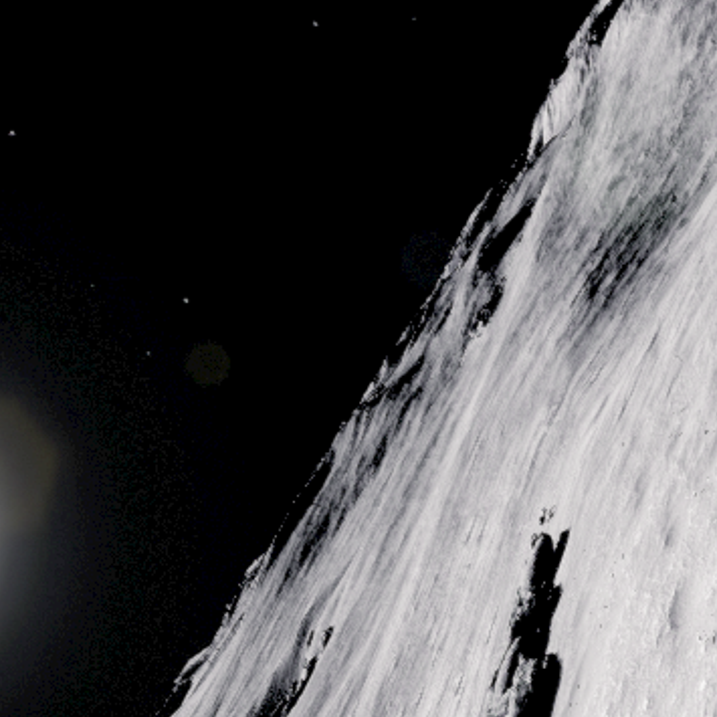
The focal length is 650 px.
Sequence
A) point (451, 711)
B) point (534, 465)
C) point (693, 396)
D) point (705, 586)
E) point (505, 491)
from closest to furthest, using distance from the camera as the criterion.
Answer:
point (705, 586) < point (693, 396) < point (451, 711) < point (534, 465) < point (505, 491)

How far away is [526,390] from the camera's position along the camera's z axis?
39875 millimetres

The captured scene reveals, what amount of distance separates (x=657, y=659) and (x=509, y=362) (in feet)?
173

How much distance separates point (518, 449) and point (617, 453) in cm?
1942

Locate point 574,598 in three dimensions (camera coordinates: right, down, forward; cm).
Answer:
(344, 382, 1105)

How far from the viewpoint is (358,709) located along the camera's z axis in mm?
47214

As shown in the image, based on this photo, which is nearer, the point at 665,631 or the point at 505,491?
the point at 665,631

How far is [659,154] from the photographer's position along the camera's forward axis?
5400 cm

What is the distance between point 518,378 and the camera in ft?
151

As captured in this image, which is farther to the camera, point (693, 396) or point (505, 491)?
point (505, 491)

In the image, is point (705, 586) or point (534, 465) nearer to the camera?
point (705, 586)

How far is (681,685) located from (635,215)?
46498mm

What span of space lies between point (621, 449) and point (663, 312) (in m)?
6.01

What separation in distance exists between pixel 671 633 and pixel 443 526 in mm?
40369

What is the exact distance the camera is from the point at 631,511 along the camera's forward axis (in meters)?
9.96

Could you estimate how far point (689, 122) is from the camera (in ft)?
164

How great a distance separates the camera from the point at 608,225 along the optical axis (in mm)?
55805

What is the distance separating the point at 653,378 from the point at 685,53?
6901 cm

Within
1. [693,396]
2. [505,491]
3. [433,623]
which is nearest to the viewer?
[693,396]

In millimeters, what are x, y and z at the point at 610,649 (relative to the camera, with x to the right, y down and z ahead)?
(2814, 3243, 7803)

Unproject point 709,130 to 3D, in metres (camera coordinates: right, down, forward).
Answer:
(21.73, -14.39, 41.45)

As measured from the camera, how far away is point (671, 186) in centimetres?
4121

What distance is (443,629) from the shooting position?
1274 inches
